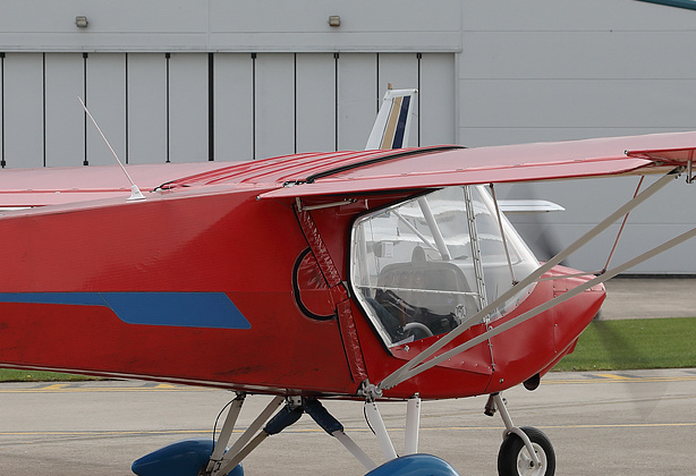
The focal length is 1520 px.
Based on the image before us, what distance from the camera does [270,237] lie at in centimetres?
972

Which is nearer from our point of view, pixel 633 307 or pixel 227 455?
pixel 227 455

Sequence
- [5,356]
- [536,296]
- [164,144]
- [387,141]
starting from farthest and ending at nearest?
[164,144] > [387,141] > [536,296] > [5,356]

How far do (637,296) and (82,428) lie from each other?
22.7m

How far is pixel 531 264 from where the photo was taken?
1086 centimetres

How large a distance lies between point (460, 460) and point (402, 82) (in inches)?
1156

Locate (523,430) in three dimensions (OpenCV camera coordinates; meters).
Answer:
(1.30, 1.42, 11.25)

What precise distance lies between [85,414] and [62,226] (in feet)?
24.1

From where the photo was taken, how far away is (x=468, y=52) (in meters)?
41.7

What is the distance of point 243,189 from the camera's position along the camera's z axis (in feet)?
31.9

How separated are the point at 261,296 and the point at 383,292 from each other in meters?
0.86

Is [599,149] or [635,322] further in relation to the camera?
[635,322]

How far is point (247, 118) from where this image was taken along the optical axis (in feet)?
136

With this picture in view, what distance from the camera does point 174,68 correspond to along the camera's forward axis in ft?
136

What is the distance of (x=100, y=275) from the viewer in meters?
9.32

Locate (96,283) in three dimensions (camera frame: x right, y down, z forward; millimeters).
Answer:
(-1535, 281, 9311)

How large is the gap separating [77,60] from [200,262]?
32.8 m

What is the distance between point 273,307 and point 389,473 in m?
1.28

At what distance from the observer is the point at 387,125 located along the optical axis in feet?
65.9

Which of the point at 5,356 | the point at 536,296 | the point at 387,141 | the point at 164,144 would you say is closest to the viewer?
the point at 5,356

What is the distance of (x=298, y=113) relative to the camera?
1636 inches

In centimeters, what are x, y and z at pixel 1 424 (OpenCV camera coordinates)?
(-353, 190, 1547)

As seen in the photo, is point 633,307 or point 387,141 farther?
point 633,307
